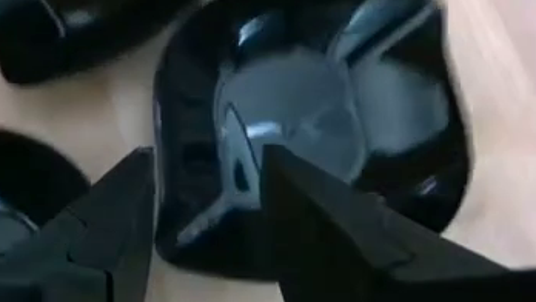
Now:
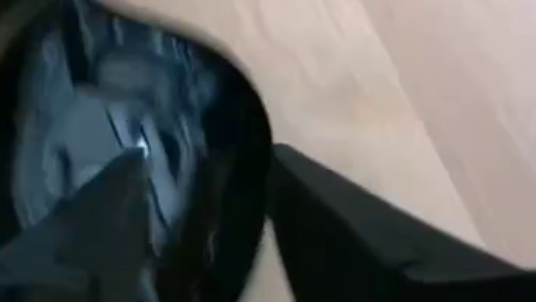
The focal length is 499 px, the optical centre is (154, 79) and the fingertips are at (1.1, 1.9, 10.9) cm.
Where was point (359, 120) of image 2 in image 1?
[499, 150]
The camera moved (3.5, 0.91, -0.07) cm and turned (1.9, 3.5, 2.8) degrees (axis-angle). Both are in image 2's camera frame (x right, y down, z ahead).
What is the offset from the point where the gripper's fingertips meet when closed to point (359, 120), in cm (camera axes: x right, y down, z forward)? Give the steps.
Match in image 1: (499, 150)
Lens distortion: small
With the camera's turn undone = (499, 150) rotated by (-1.9, -3.5, -2.8) degrees = (460, 148)
Shift in x = 460 − 359 = 101 px
Pixels from centre = 460 − 154 = 306 px
Depth = (focal length × move right − pixels from centre × move ahead) / shift = (499 × 3.5 − 306 × (-0.07)) / 101 = (1746.5 − (-21.42)) / 101 = 1767.92 / 101 = 17.5 cm
Right of the camera = (x − centre x) × depth / focal length = (359 − 154) × 17.5 / 499 = 7.2 cm
Down from the camera = (y − centre y) × depth / focal length = (120 − 79) × 17.5 / 499 = 1.4 cm
From the fingertips = (right, down, depth) − fingertips = (7.2, 1.4, 17.5) − (1.1, 1.9, 10.9) = (6.1, -0.5, 6.6) cm
Between the fingers? no
